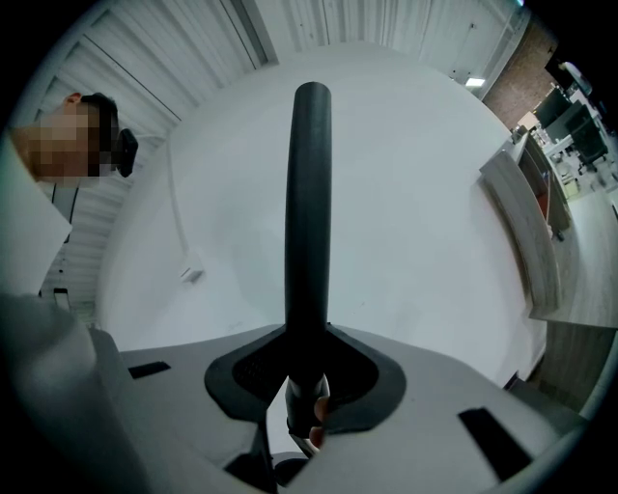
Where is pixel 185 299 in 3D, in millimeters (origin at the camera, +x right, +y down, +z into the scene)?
(-480, 194, 451)

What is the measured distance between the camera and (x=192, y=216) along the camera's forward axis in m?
0.487

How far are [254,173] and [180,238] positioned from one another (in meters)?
0.411

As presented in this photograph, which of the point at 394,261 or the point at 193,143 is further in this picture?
the point at 193,143

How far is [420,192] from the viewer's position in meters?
0.367

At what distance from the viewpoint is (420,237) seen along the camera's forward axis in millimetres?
355

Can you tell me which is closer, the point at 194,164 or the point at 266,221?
the point at 266,221

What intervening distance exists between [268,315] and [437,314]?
49.6 cm

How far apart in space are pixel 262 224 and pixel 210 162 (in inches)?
16.83

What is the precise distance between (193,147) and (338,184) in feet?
2.618

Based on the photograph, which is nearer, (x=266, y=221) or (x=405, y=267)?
(x=405, y=267)

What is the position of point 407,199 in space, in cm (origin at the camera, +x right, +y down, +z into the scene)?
(29.2, -15.0, 37.1)

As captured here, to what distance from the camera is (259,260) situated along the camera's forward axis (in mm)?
420

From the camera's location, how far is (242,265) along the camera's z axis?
426mm

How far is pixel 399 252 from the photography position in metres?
0.361

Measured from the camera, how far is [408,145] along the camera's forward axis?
0.386 m

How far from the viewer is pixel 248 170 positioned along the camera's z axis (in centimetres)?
46.6

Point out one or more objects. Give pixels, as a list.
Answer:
- nozzle (310, 211)
